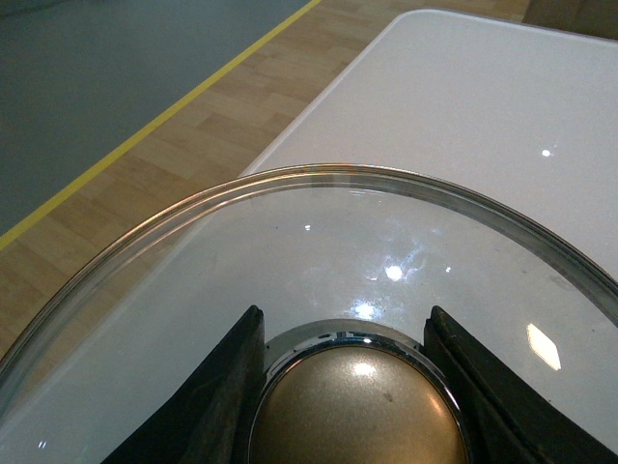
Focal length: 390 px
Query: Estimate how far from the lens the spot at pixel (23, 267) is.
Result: The camera is 1213 mm from the spot at pixel (23, 267).
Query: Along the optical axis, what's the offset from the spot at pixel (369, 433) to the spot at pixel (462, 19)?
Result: The spot at pixel (462, 19) sits 408 mm further back.
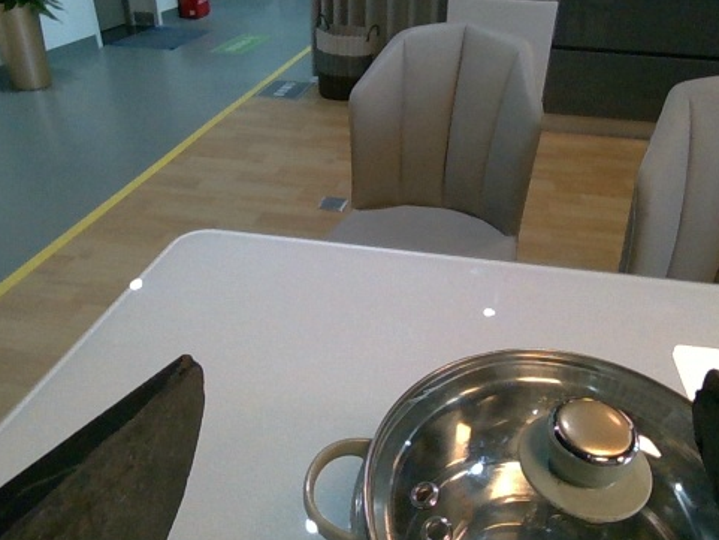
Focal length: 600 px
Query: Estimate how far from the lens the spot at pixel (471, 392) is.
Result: The camera is 408 mm from the spot at pixel (471, 392).
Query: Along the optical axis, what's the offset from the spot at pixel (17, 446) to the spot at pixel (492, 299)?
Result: The spot at pixel (492, 299) sits 193 mm further back.
